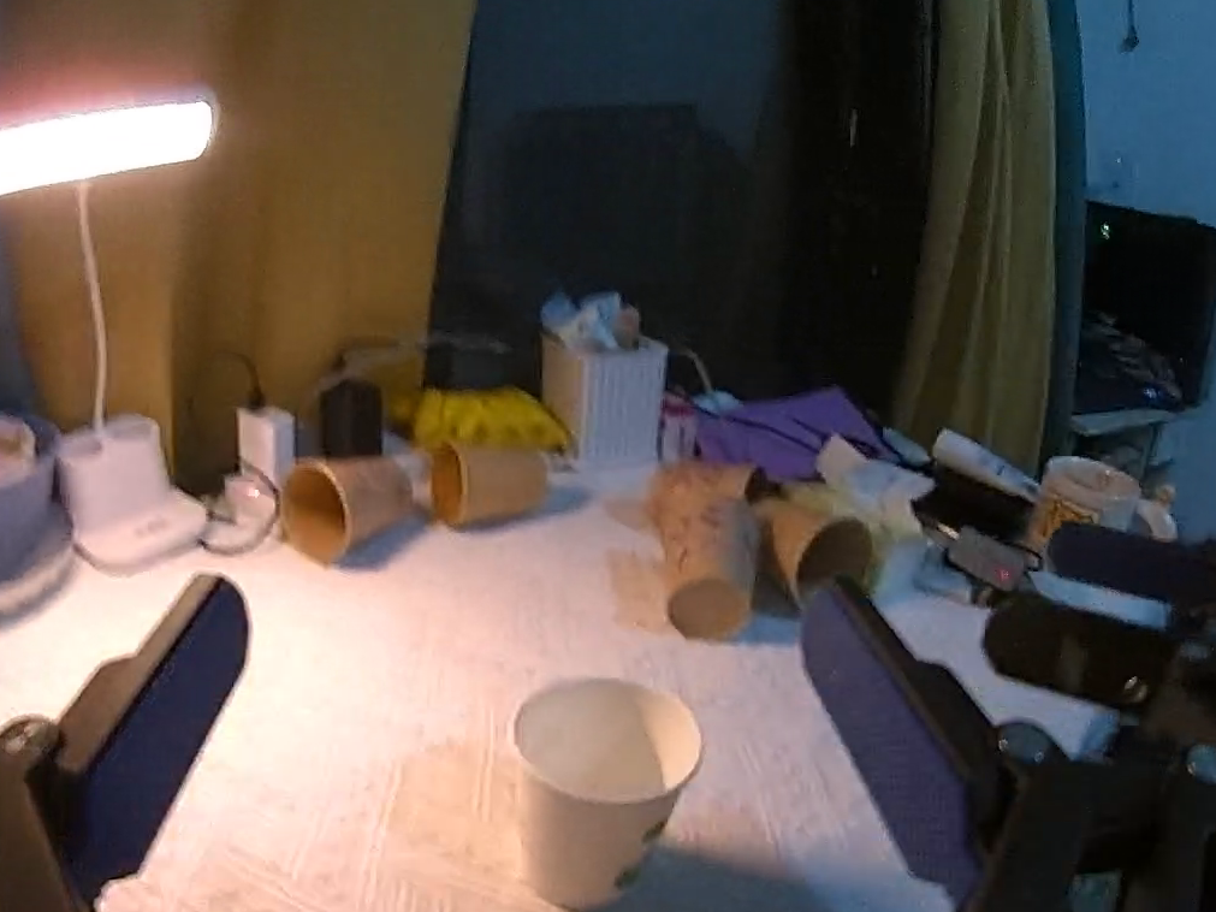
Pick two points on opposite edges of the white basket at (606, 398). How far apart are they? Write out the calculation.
Physical size ≈ 11.4 cm
Edges: (545, 401), (661, 405)
Size in pixels = √((661 − 545)² + (405 − 401)²) = 116 px
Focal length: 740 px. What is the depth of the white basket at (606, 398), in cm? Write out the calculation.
Depth = focal length × physical size / size in pixels = 740 × 11.4 / 116 = 72.7 cm
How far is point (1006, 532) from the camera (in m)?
0.554
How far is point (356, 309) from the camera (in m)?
0.618
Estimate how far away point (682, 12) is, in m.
1.059
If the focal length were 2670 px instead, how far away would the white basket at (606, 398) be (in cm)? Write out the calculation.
Depth = focal length × physical size / size in pixels = 2670 × 11.4 / 116 = 262.4 cm
